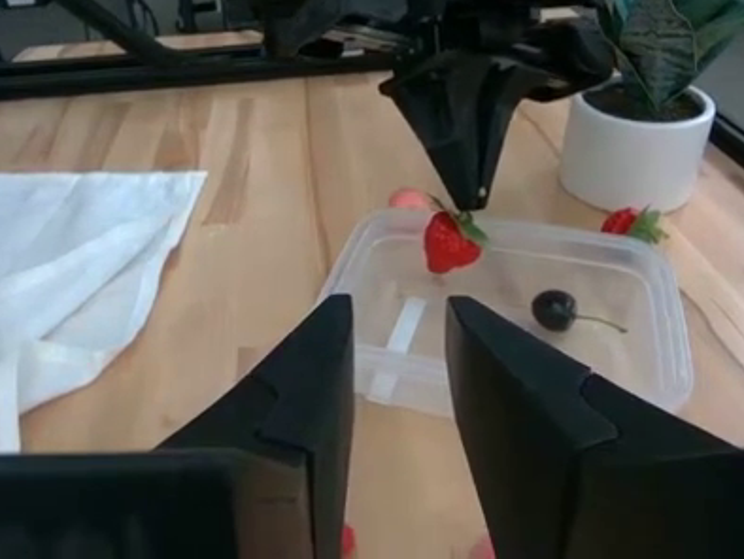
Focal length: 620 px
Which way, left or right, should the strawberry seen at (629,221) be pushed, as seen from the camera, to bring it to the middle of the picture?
Left

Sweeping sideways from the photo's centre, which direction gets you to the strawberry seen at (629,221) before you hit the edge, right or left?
Right

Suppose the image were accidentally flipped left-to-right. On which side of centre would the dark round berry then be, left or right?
Left

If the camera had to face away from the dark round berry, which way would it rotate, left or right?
Left

